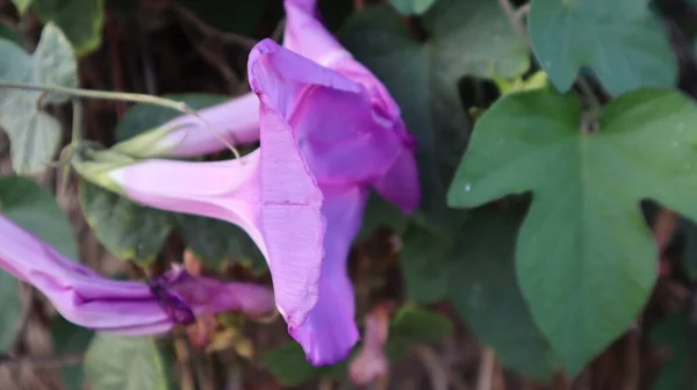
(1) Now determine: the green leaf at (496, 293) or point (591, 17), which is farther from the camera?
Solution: the green leaf at (496, 293)
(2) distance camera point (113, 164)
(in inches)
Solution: around 10.0 in
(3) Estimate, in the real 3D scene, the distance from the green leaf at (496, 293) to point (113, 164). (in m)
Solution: around 0.124 m
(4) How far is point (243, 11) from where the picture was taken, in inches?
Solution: around 12.7 in
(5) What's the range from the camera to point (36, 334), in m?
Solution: around 0.398 m
